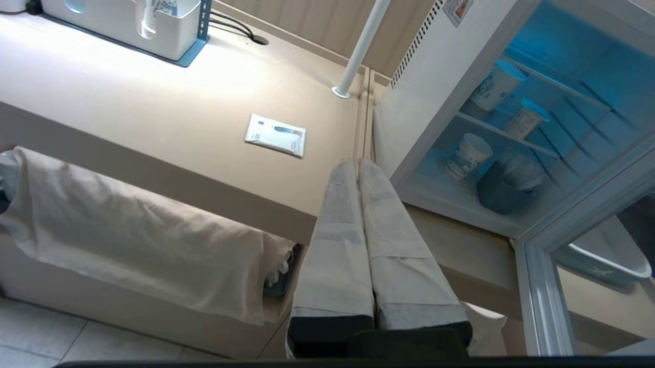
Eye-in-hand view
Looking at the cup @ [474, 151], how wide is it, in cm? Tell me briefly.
6.2 cm or so.
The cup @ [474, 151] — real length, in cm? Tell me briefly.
9.8 cm, roughly.
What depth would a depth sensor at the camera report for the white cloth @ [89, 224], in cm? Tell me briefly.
88.6 cm, roughly.
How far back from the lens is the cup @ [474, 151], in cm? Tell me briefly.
Looks like 72.9 cm.
